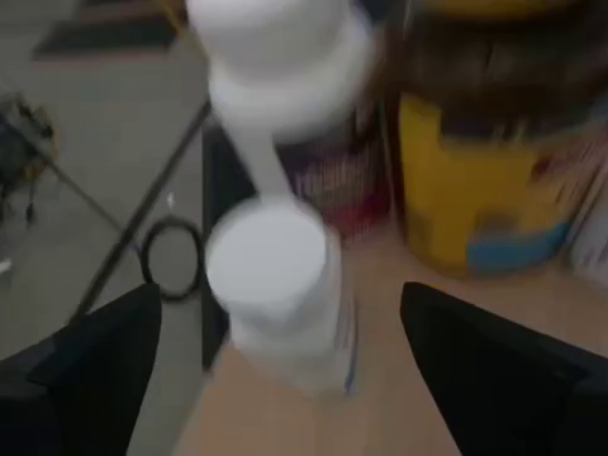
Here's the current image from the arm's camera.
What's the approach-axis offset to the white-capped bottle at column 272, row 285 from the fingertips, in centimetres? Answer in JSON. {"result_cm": 0.8}
